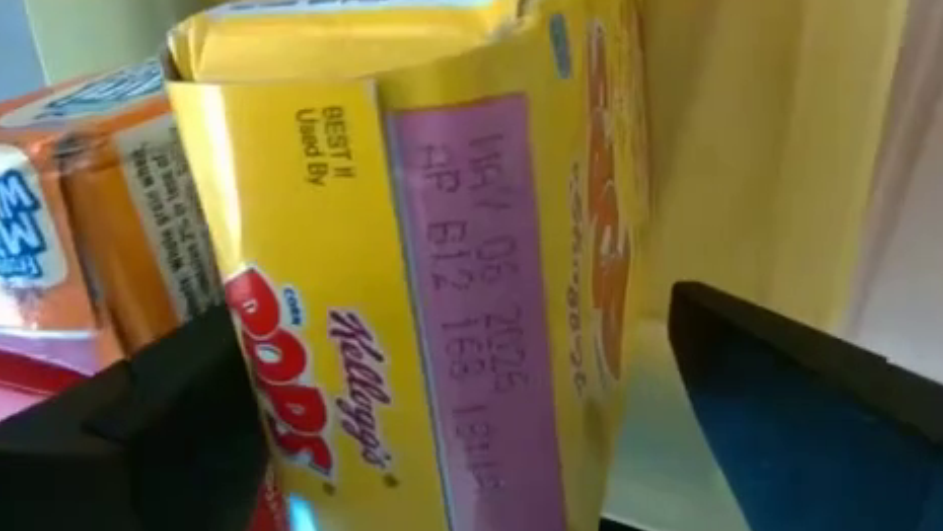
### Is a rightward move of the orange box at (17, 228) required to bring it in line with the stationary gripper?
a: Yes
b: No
a

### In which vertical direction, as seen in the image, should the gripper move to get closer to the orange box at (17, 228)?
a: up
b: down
a

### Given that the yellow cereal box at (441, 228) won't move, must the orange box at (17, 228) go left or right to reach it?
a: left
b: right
b

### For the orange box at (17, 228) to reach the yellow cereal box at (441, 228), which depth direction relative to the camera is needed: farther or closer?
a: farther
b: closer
b

